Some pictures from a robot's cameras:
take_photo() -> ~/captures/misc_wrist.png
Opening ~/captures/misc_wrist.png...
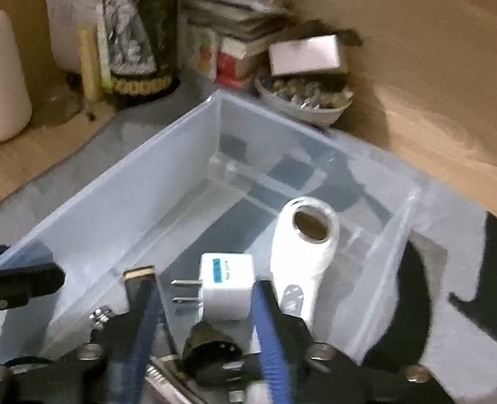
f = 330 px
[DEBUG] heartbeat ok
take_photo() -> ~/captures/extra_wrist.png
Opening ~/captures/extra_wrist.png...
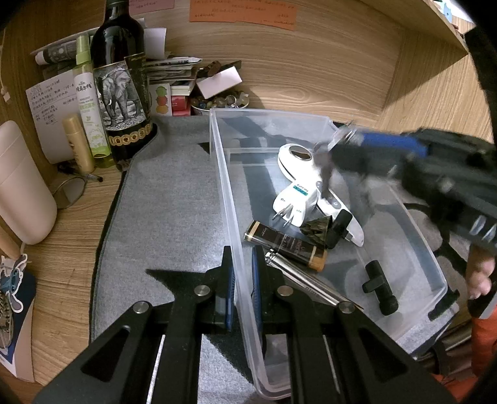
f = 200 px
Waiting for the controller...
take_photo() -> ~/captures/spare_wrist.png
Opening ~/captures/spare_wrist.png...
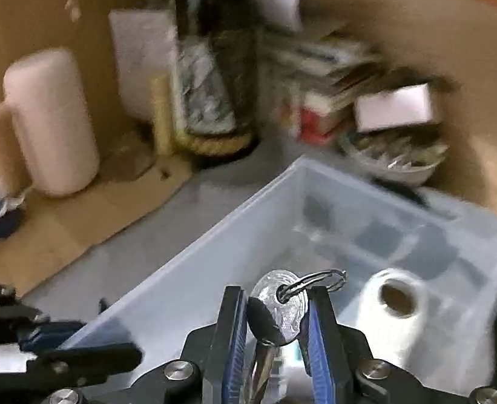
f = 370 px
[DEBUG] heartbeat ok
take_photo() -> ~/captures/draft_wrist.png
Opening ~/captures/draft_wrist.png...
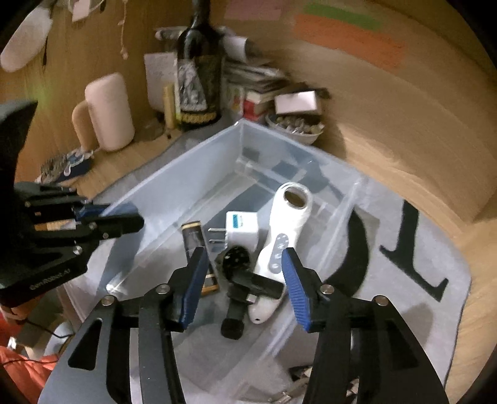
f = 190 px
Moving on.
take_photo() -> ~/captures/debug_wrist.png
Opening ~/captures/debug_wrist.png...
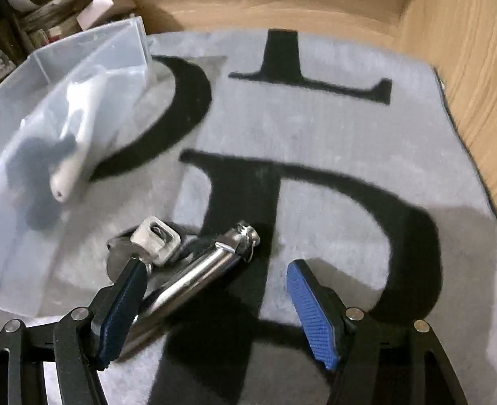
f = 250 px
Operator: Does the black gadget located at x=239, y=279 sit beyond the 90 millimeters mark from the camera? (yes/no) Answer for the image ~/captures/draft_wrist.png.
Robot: Yes.
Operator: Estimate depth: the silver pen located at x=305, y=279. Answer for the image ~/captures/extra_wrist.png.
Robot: 153 millimeters.
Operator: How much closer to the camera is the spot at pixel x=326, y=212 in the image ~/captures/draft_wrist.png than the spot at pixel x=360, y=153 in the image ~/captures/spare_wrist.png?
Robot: 120 millimeters.
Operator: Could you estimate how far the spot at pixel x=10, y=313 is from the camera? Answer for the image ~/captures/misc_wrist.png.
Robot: 167 millimeters.
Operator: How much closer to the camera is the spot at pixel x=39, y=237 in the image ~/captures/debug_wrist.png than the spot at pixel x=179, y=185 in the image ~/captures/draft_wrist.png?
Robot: 62 millimeters.
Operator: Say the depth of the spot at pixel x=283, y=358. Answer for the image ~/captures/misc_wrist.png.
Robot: 80 millimeters.
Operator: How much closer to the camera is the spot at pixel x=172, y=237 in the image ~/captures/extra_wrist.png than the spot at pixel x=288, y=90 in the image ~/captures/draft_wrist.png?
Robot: 88 millimeters.
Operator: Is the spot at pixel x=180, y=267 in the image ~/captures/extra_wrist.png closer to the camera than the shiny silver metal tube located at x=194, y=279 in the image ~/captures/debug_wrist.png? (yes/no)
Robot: No.
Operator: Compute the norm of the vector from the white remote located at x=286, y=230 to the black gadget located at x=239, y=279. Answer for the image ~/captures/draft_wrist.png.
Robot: 68 millimeters.
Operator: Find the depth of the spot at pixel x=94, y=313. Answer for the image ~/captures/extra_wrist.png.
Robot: 116 millimeters.
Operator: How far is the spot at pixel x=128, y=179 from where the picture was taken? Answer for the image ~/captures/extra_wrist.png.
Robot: 214 millimeters.
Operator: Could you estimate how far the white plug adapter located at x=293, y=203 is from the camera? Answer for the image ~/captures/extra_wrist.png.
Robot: 185 millimeters.
